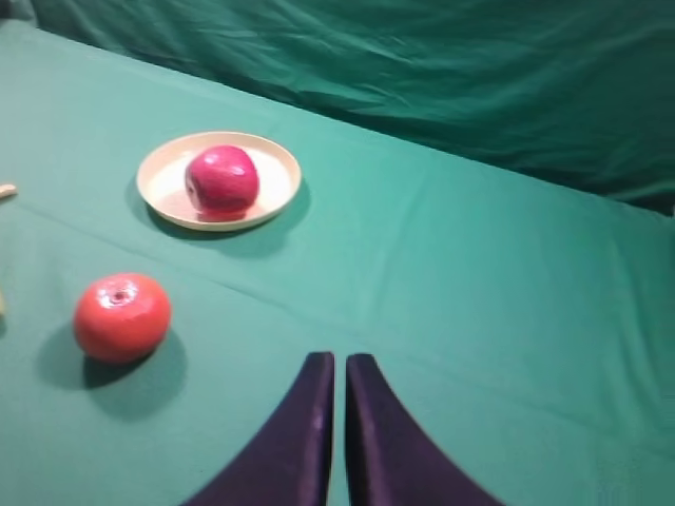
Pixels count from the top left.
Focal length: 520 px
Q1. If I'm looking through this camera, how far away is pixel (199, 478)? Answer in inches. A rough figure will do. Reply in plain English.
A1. 13 inches, roughly.

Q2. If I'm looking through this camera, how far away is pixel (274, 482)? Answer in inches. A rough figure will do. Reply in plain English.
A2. 3 inches, roughly.

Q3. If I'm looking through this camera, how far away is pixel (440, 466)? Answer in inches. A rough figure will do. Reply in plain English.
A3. 3 inches, roughly.

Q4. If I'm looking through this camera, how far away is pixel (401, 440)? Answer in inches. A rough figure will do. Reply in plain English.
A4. 3 inches, roughly.

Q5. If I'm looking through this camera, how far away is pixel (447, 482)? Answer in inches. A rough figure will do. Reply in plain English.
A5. 3 inches, roughly.

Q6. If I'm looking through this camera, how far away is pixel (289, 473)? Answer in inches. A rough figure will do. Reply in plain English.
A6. 3 inches, roughly.

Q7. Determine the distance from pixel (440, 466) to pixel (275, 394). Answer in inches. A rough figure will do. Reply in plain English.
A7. Looks like 12 inches.

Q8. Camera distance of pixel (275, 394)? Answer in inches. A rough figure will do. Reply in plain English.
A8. Depth: 15 inches.

